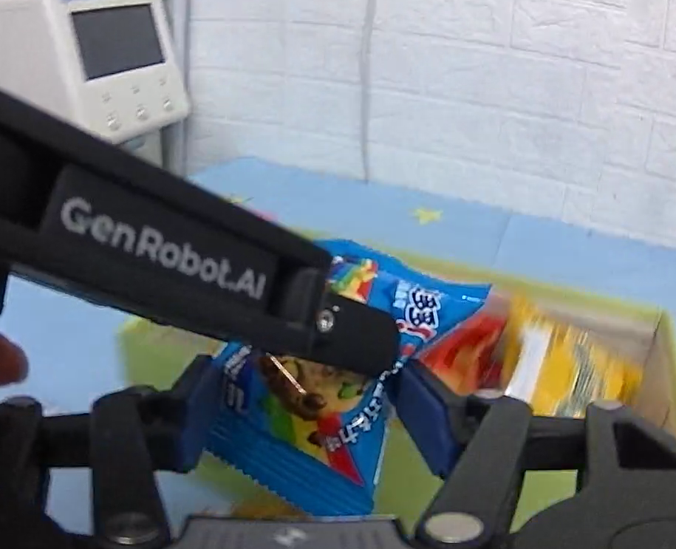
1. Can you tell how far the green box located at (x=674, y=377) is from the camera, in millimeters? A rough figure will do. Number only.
248
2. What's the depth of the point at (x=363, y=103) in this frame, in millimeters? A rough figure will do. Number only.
714
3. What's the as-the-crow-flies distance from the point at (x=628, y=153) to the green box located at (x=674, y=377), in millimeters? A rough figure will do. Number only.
442
